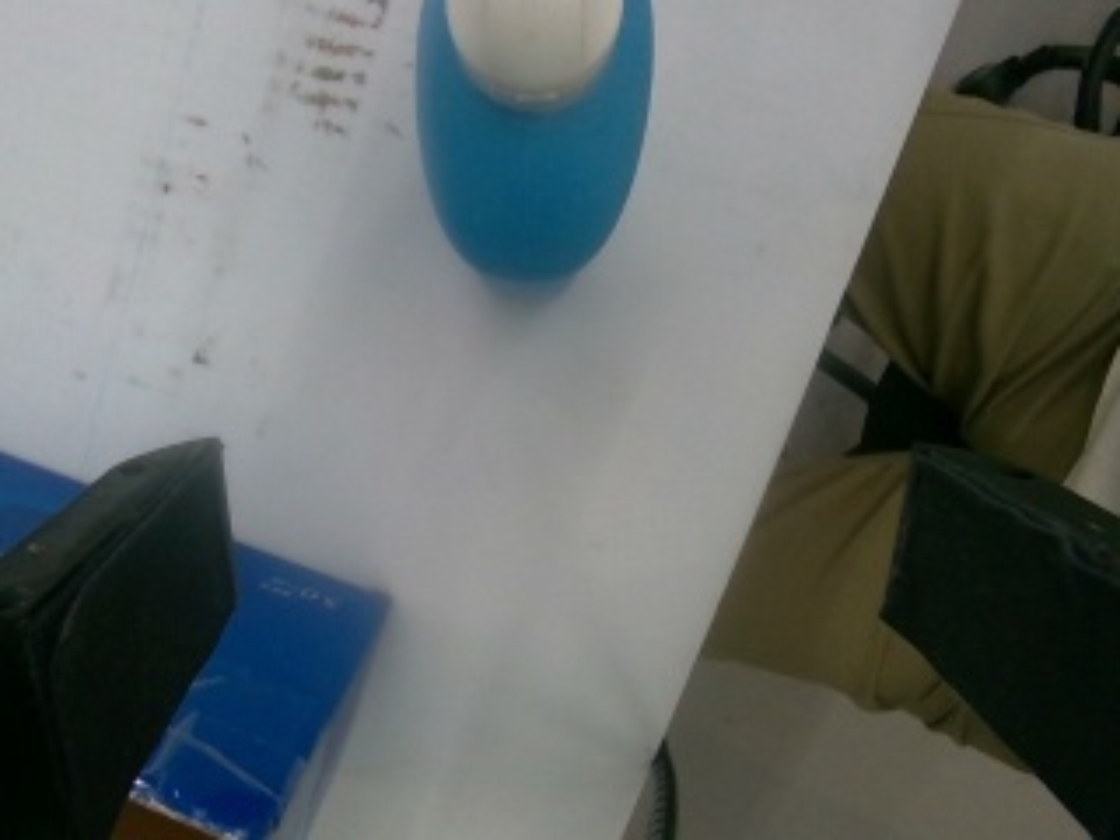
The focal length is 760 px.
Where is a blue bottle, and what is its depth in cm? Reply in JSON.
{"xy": [530, 110], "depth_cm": 14.7}
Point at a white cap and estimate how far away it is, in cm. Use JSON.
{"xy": [530, 43], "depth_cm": 13.7}
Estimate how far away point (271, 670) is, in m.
0.263
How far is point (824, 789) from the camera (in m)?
1.026
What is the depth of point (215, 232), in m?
0.335
